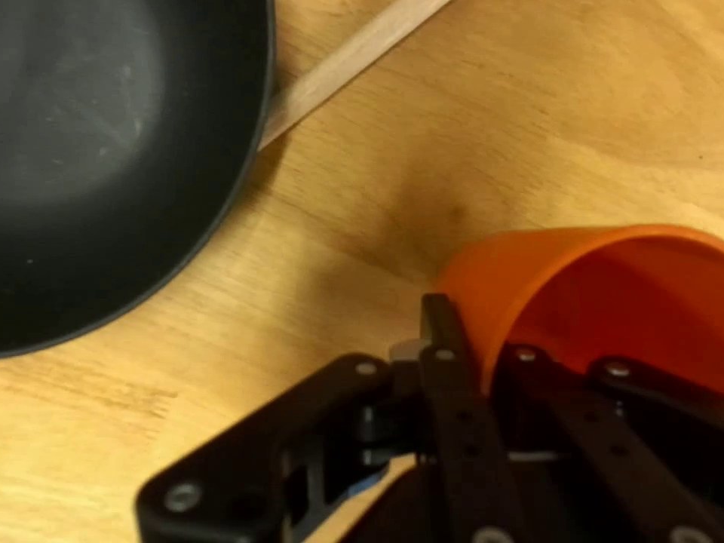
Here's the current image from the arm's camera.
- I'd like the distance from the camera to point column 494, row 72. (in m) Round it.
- Roughly 0.22 m.
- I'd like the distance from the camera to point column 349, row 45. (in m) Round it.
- Roughly 0.20 m.
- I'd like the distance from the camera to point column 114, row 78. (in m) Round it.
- Roughly 0.20 m.
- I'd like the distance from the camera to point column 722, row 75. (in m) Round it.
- Roughly 0.23 m.
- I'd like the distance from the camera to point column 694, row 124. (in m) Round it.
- Roughly 0.24 m.
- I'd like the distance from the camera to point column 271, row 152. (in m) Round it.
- Roughly 0.22 m.
